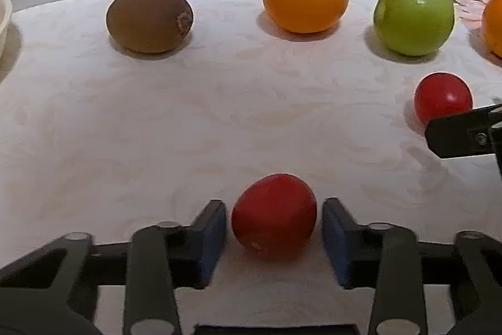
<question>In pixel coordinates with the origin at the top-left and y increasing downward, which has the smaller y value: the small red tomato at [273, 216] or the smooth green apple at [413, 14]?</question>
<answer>The smooth green apple</answer>
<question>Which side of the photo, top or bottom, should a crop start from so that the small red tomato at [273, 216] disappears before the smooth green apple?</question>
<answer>Bottom</answer>
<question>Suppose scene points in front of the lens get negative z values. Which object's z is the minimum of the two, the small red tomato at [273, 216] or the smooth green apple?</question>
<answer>The smooth green apple</answer>
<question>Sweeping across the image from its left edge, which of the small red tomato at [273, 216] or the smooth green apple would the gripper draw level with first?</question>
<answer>The small red tomato</answer>
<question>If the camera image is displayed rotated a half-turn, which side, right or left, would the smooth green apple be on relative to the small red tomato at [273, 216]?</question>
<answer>Left</answer>
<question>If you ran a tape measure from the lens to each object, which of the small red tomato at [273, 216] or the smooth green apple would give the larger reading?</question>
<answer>The smooth green apple</answer>
